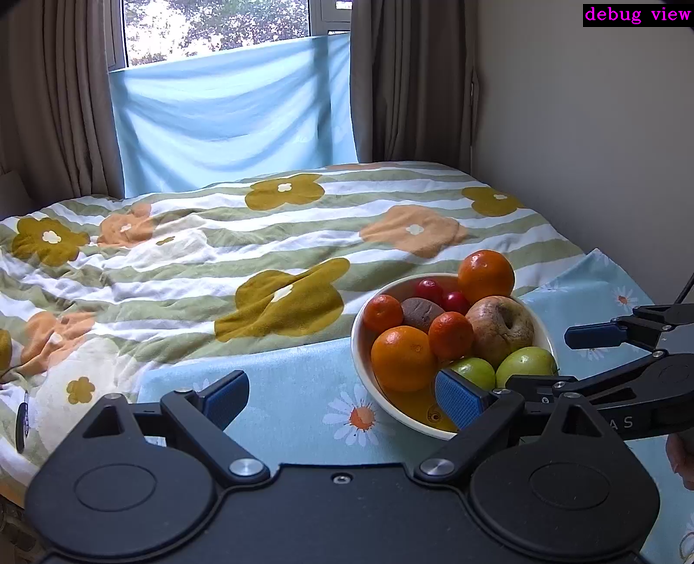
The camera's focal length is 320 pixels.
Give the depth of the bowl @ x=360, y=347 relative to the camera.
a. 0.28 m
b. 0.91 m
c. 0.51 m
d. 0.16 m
a
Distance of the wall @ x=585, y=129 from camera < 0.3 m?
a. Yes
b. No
b
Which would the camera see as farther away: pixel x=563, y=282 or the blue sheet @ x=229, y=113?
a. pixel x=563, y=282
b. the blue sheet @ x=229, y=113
b
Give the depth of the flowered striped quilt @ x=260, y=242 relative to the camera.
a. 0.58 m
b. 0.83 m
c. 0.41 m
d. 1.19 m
b
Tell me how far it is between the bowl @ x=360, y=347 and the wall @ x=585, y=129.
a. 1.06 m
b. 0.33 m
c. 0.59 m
a
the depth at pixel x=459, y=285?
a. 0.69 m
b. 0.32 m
b
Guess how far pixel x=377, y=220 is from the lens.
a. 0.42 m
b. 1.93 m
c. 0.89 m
c
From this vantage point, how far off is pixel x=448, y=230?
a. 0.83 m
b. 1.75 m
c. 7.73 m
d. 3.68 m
a
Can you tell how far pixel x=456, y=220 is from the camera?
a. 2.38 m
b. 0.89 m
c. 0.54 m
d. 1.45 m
b
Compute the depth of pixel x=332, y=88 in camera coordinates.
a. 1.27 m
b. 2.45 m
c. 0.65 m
a
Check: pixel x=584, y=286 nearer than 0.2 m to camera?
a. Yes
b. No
b
